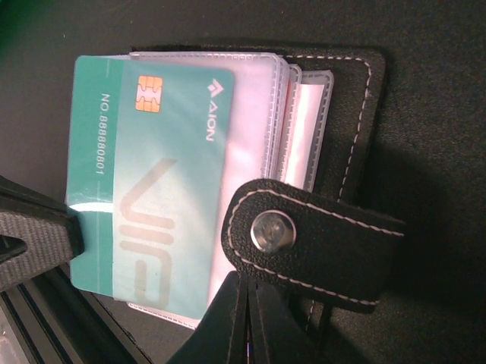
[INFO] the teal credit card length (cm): 8.2
